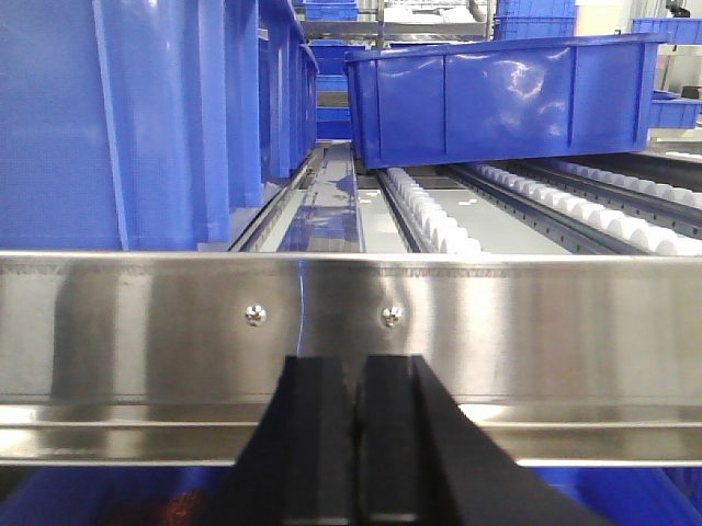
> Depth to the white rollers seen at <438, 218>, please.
17.4 in.
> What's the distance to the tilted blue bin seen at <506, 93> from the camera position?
31.9 in.
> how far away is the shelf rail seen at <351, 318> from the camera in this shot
9.1 in.
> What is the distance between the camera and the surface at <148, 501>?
32.3 in.
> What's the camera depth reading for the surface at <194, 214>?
10.0 in.
